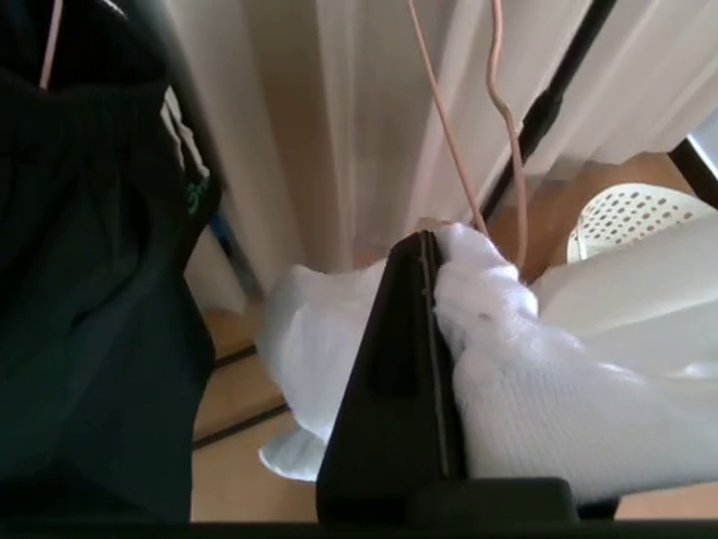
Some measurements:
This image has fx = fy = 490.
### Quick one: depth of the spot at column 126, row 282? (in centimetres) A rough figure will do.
30 centimetres

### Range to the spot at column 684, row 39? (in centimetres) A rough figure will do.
96 centimetres

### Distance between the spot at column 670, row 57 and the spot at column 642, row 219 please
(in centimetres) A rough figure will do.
39 centimetres

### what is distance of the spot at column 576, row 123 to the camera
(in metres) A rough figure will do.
1.06 metres

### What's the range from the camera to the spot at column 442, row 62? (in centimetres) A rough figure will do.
71 centimetres

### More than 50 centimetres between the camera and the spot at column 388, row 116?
yes

